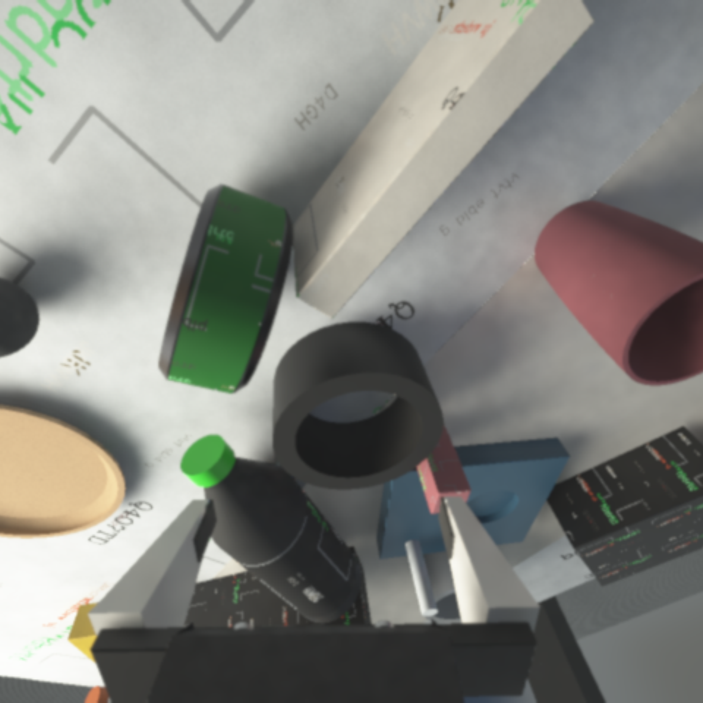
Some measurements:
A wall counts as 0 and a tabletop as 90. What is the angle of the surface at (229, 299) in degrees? 62
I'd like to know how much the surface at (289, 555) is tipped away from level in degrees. 27
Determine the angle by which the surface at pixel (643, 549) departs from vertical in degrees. 90
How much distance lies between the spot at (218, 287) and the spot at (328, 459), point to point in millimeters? 165
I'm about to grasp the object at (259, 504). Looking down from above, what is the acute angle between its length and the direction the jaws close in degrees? 71
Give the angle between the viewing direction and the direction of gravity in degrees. 39
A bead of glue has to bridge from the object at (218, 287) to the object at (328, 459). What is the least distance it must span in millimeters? 32
